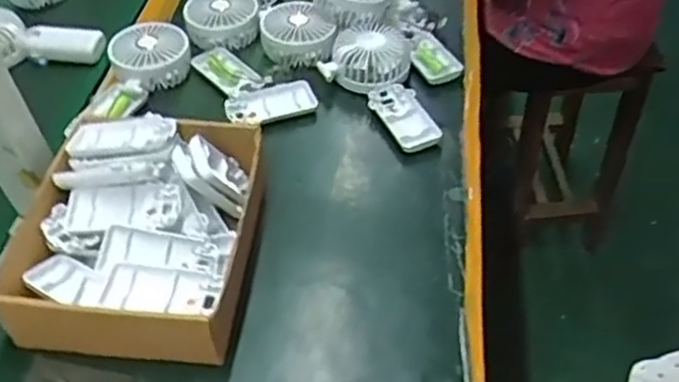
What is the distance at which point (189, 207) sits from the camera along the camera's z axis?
58.8cm

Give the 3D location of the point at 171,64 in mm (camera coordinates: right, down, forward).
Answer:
(-185, -140, 750)

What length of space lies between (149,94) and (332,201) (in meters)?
0.239

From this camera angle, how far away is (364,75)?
75.4 cm

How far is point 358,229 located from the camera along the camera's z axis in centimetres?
66.3

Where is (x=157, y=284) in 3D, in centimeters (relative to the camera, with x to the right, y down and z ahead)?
(-14.5, 7.5, 54.3)

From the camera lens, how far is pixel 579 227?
139.6cm

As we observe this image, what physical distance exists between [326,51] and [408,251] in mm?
282

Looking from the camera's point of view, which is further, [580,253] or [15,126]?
[580,253]

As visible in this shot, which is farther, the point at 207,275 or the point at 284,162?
the point at 284,162

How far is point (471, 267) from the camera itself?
586 millimetres

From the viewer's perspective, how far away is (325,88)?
75.2 centimetres

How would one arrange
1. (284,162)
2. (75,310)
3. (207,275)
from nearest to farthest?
1. (75,310)
2. (207,275)
3. (284,162)

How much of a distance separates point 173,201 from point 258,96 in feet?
0.667

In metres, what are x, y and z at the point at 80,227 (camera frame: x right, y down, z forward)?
(-0.218, 0.031, 0.574)

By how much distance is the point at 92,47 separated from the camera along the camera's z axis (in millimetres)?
816

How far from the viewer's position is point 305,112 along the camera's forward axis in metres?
0.741

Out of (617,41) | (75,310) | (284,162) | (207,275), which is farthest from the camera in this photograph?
(617,41)

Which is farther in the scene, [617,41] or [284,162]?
[617,41]

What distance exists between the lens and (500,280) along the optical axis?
140.7cm

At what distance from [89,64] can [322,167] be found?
327 mm

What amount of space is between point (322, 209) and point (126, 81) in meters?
0.263

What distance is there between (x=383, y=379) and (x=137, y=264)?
0.216 meters
